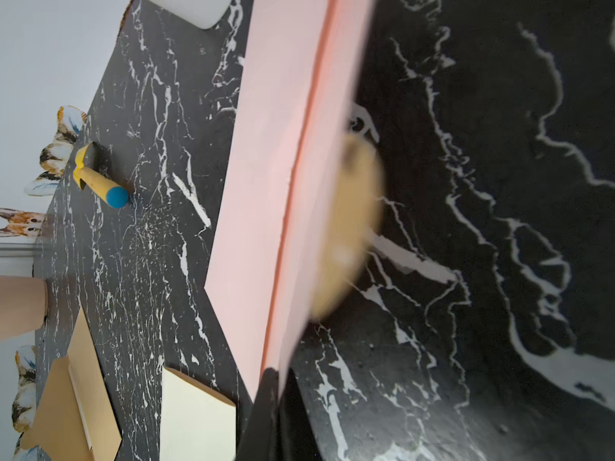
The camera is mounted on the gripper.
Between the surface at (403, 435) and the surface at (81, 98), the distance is 24.4 inches.
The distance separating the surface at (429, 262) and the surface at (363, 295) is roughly 1.3 inches.
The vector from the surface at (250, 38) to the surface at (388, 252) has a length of 6.9 inches.
